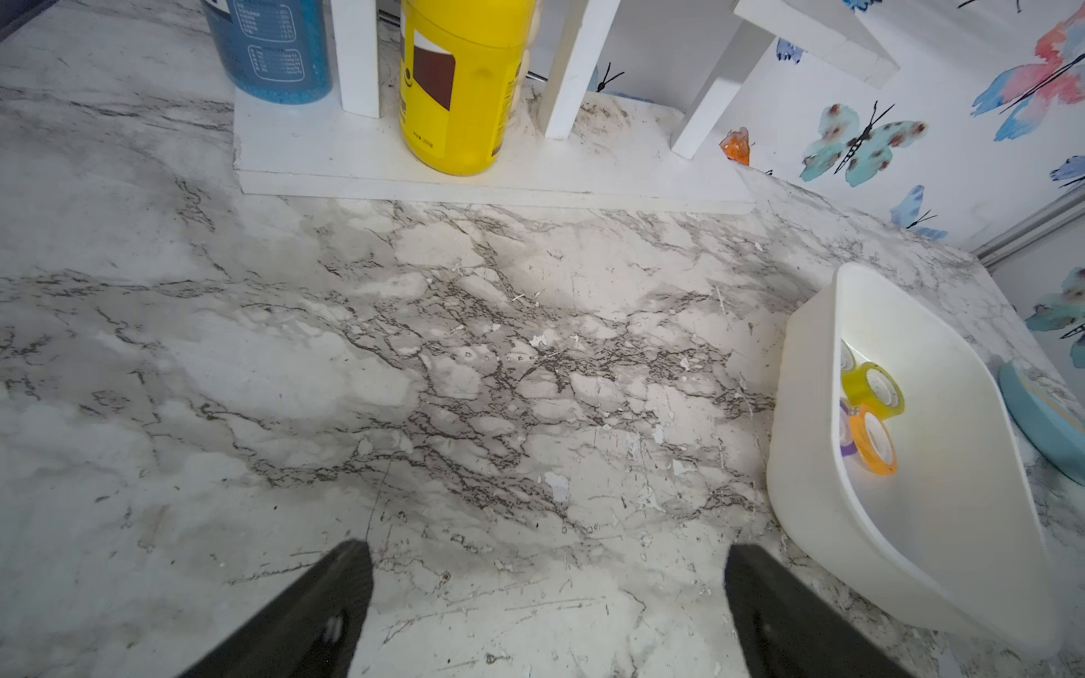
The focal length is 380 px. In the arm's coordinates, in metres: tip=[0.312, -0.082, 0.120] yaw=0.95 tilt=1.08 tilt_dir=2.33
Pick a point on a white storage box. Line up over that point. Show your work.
White storage box: pixel (810, 469)
Going straight down, the gripper lands at: (469, 584)
Offset right in the image ≈ 0.182 m
Offset up in the image ≈ 0.054 m
Image right, in the arm's axes = (cos(yaw), sin(yaw)) = (cos(0.95), sin(0.95)) = (0.582, 0.813)
Image up, in the arm's axes = (-sin(yaw), cos(yaw)) = (-0.813, 0.582)
Move = offset right · image right + offset up · image up = 0.182 · (0.582, 0.813) + 0.054 · (-0.813, 0.582) = (0.062, 0.179) m
Goal = tip + move = (0.312, -0.082) + (0.062, 0.179) = (0.374, 0.097) m
Distance to move = √(0.062² + 0.179²) = 0.189 m
Lined up before the move (within 0.02 m)? 0.189 ≥ 0.02, so no
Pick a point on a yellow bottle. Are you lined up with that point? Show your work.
Yellow bottle: pixel (464, 88)
Going straight down, the gripper lands at: (469, 584)
Offset right in the image ≈ -0.045 m
Offset up in the image ≈ 0.230 m
Image right, in the arm's axes = (cos(yaw), sin(yaw)) = (cos(0.95), sin(0.95)) = (0.582, 0.813)
Image up, in the arm's axes = (-sin(yaw), cos(yaw)) = (-0.813, 0.582)
Move = offset right · image right + offset up · image up = -0.045 · (0.582, 0.813) + 0.230 · (-0.813, 0.582) = (-0.213, 0.097) m
Goal = tip + move = (0.312, -0.082) + (-0.213, 0.097) = (0.099, 0.015) m
Distance to move = √((-0.213)² + 0.097²) = 0.234 m
Lined up (within 0.02 m)? 0.234 ≥ 0.02, so no
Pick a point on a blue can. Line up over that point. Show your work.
Blue can: pixel (270, 47)
Going straight down, the gripper lands at: (469, 584)
Offset right in the image ≈ -0.157 m
Offset up in the image ≈ 0.250 m
Image right, in the arm's axes = (cos(yaw), sin(yaw)) = (cos(0.95), sin(0.95)) = (0.582, 0.813)
Image up, in the arm's axes = (-sin(yaw), cos(yaw)) = (-0.813, 0.582)
Move = offset right · image right + offset up · image up = -0.157 · (0.582, 0.813) + 0.250 · (-0.813, 0.582) = (-0.295, 0.018) m
Goal = tip + move = (0.312, -0.082) + (-0.295, 0.018) = (0.017, -0.064) m
Distance to move = √((-0.295)² + 0.018²) = 0.296 m
Lined up before the move (within 0.02 m)? 0.296 ≥ 0.02, so no
